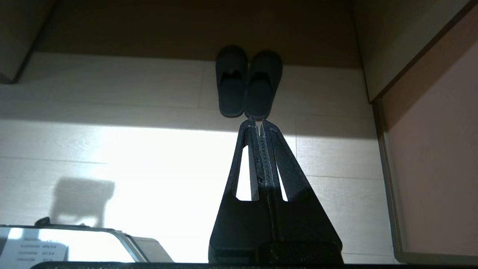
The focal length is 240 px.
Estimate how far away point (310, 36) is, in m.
0.882
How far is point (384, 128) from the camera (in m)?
0.705
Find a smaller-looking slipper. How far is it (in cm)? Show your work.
Pixel: (231, 60)
Edges: (217, 81), (245, 81)
Apparent size = 245 - 217 = 28 px
Real size ≈ 9.1 cm
Distance = focal length × real size / apparent size = 240 × 9.1 / 28 = 78.0 cm
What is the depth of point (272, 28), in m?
0.892
